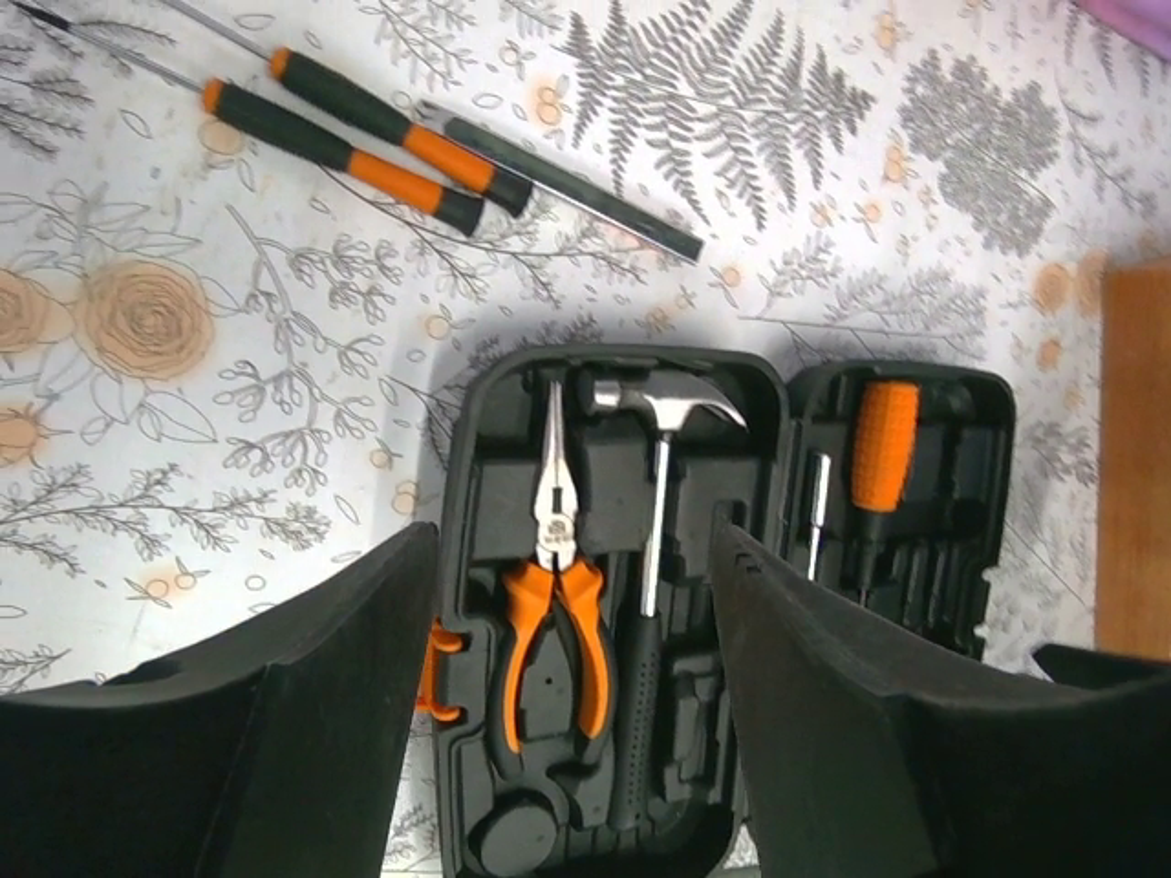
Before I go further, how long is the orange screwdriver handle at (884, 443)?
6.2 cm

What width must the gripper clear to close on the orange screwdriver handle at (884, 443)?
2.8 cm

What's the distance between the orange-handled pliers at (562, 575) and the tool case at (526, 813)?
10.5 cm

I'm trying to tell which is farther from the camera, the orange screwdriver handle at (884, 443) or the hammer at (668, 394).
the orange screwdriver handle

